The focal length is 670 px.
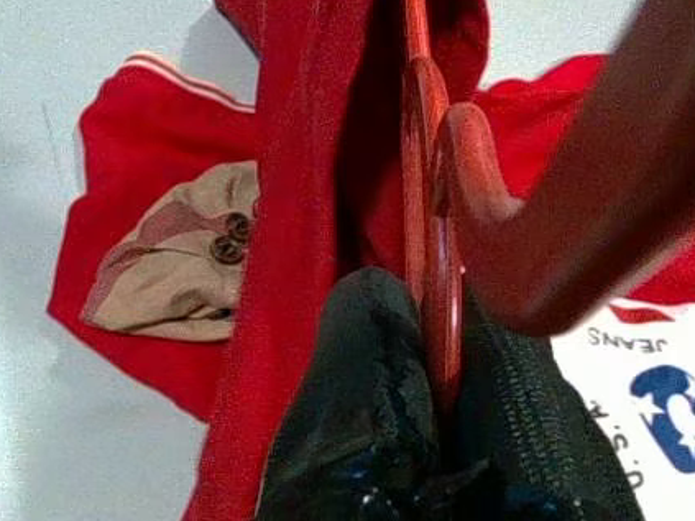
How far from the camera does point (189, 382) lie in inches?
8.94

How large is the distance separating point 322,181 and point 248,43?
0.750ft

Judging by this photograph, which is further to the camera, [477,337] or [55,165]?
[55,165]

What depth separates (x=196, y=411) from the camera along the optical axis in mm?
226

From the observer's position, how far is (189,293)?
219 millimetres

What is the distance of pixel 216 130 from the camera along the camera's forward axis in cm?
29.3

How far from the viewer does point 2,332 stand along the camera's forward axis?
8.98 inches

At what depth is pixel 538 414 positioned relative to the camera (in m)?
0.06

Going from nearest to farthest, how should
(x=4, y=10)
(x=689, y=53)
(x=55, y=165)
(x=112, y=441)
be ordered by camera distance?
(x=689, y=53), (x=112, y=441), (x=55, y=165), (x=4, y=10)

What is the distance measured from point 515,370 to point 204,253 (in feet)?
0.56

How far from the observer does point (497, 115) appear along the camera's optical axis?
0.32 meters

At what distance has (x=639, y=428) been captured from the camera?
0.23m

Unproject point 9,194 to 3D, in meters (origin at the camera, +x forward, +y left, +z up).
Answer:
(0.258, 0.130, 0.025)

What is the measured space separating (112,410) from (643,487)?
7.03 inches

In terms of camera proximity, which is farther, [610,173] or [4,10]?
[4,10]

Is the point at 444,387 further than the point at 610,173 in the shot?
Yes

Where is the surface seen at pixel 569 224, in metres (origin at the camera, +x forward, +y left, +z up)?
(0.051, -0.017, 0.003)

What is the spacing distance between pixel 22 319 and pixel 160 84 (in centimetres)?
12.4

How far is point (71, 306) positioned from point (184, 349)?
4.4 centimetres

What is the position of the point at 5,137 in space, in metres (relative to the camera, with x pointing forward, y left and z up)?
(0.273, 0.139, 0.050)

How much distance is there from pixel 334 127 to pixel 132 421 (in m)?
0.14

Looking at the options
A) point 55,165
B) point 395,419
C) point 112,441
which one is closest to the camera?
point 395,419

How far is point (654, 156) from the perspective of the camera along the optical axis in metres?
0.04
